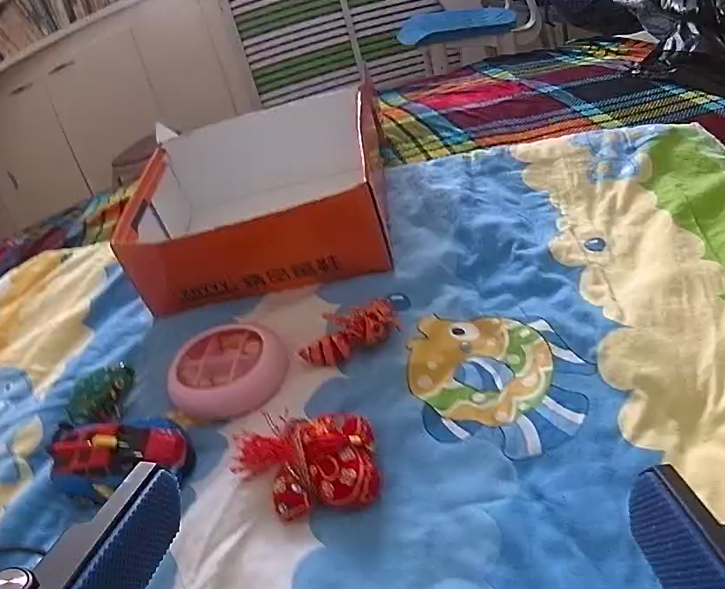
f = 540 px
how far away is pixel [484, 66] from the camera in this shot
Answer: 34.4 in.
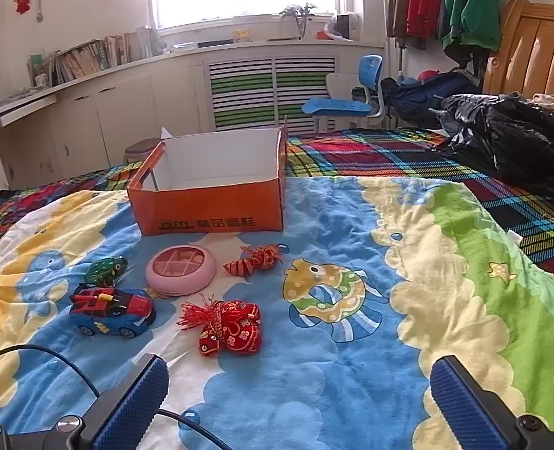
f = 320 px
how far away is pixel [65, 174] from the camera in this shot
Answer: 72.9 in.
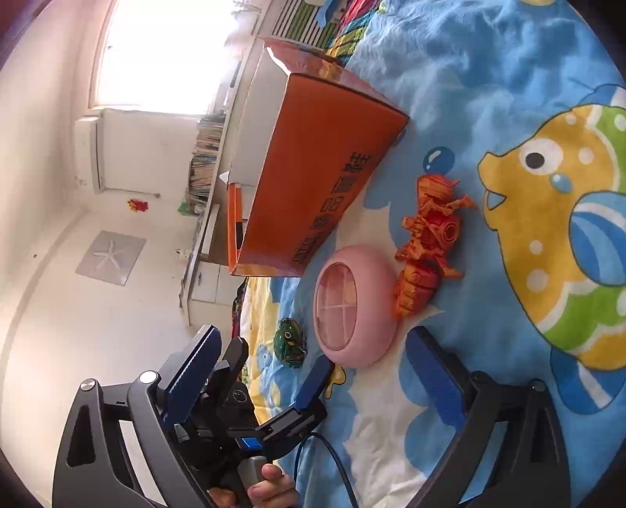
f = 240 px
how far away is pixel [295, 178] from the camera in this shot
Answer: 6.0 in.
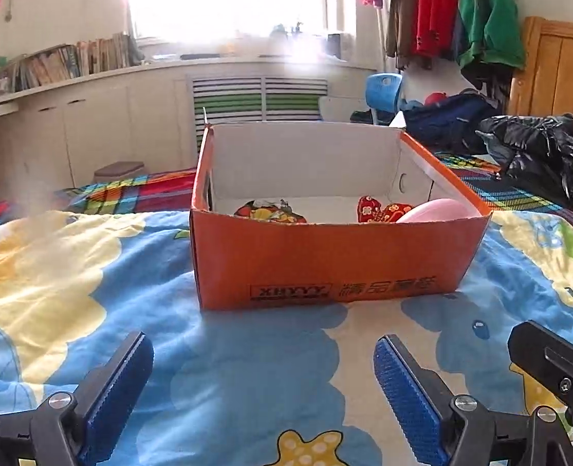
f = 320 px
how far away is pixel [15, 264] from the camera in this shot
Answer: 8.7 in.
